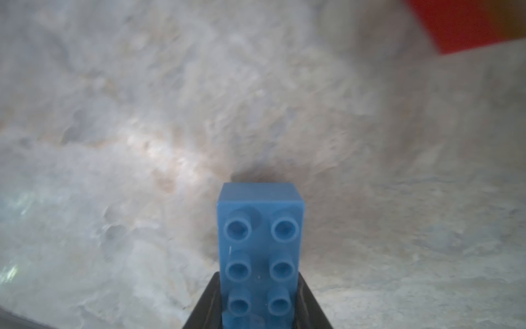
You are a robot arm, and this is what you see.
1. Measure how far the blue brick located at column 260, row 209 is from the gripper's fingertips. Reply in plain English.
The gap from the gripper tips to the blue brick located at column 260, row 209 is around 4.7 cm.
